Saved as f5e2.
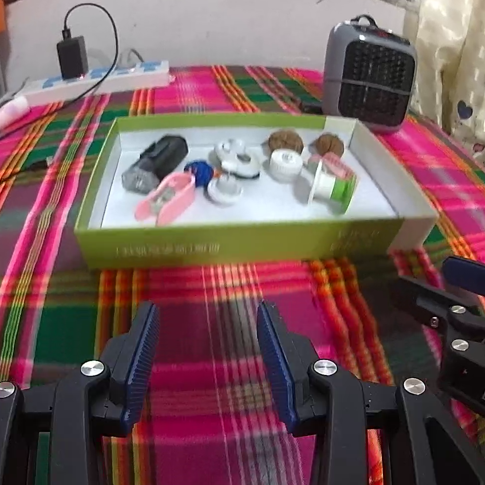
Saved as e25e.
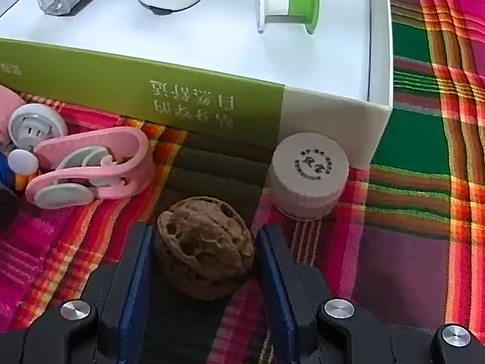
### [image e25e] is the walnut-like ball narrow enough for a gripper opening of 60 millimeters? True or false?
true

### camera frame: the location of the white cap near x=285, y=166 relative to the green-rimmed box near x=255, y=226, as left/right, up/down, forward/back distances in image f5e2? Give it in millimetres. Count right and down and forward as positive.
36, -49, 71

